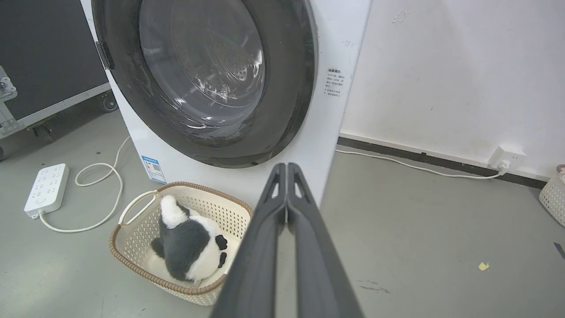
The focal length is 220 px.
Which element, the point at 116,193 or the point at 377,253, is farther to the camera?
the point at 116,193

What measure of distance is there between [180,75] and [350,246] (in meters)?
0.66

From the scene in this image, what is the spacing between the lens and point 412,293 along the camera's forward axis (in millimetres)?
546

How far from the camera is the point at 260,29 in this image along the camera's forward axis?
0.34m

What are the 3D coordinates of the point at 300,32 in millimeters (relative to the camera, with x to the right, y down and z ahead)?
(27, -182, 316)

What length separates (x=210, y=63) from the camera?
47.9cm

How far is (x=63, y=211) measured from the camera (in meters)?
0.68

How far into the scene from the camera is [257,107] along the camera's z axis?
429 millimetres

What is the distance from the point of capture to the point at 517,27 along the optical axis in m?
0.62

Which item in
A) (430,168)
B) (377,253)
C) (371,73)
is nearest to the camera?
(377,253)

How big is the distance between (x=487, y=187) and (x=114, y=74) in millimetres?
1334

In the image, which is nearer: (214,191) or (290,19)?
(290,19)

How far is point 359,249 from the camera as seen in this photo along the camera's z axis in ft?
2.10

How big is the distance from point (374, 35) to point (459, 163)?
66.1 centimetres

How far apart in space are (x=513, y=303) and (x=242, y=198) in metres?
0.78

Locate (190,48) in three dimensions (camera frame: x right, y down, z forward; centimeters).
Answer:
(-20.2, -23.9, 47.4)

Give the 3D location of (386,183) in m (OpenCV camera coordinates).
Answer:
(0.419, 0.108, 0.871)

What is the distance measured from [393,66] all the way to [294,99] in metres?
0.63

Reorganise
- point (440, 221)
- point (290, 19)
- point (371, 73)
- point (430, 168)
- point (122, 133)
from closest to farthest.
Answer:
1. point (290, 19)
2. point (440, 221)
3. point (371, 73)
4. point (430, 168)
5. point (122, 133)

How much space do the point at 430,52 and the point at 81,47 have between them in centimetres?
148.4

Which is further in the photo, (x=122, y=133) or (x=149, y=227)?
(x=122, y=133)

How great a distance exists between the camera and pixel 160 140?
24.45 inches

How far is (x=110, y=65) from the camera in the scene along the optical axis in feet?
1.53
